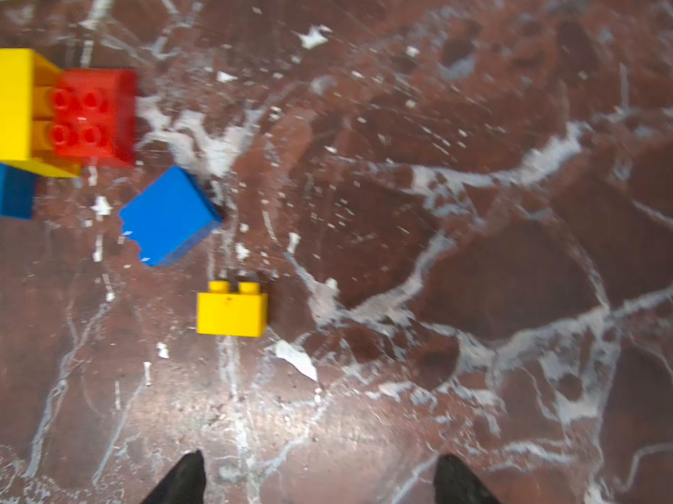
To drag the blue lego at [171, 215] across to the small yellow lego at [232, 314], does it go up or down in the image?
down
Should the blue lego at [171, 215] be slid right or left to be centred horizontally, assuming the camera doesn't move?
right
Quick one: the blue lego at [171, 215] narrower than 2 cm?
no
